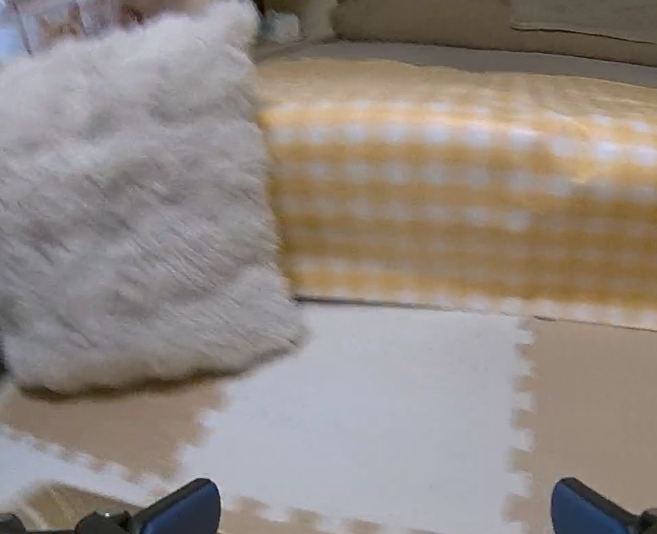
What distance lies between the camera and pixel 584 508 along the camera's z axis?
94 mm

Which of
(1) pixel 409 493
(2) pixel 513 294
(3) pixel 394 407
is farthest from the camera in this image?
(2) pixel 513 294

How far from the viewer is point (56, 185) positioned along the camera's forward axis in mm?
433

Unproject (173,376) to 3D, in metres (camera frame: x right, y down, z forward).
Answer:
(-0.161, 0.106, 0.500)

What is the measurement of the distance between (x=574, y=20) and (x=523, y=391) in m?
1.309

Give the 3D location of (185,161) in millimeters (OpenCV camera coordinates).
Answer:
(-131, -98, 449)

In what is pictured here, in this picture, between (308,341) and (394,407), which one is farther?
(308,341)

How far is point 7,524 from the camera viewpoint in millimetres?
72

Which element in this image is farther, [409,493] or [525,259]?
[525,259]

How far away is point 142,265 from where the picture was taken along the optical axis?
455 millimetres

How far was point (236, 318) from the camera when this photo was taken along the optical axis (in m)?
0.493

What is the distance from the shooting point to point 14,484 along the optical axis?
41.1 centimetres

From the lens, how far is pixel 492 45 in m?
1.361

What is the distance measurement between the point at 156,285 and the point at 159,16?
70.1 cm

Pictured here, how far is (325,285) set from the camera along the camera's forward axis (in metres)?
0.604

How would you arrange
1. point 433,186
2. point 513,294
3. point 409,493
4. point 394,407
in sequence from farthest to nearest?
point 513,294 → point 433,186 → point 394,407 → point 409,493

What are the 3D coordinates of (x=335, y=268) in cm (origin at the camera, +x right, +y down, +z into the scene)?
(0.8, 0.1, 59.1)

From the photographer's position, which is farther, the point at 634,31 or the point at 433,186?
the point at 634,31

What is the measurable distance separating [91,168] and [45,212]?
0.210 ft

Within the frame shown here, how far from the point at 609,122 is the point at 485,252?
185 mm

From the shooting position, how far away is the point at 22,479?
418 millimetres

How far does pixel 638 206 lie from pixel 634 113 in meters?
0.116

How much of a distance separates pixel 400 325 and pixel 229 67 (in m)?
0.324
